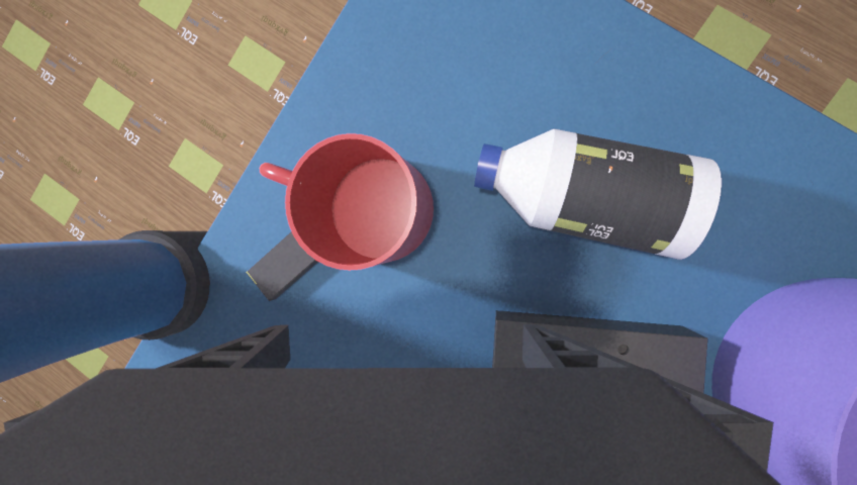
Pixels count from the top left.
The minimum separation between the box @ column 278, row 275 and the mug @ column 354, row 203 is 0.006 metres.
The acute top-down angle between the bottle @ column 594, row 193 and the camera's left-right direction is 13°.
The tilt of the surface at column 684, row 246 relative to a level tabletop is 51°.
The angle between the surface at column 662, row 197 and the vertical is 88°.
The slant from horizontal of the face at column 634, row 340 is 0°.
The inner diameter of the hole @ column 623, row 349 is 0.007 metres.
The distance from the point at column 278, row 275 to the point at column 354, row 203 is 0.082 metres.
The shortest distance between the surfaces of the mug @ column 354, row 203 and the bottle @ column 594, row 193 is 0.034 metres.
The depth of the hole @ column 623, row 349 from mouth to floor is 0.005 metres.
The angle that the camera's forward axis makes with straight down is 8°.
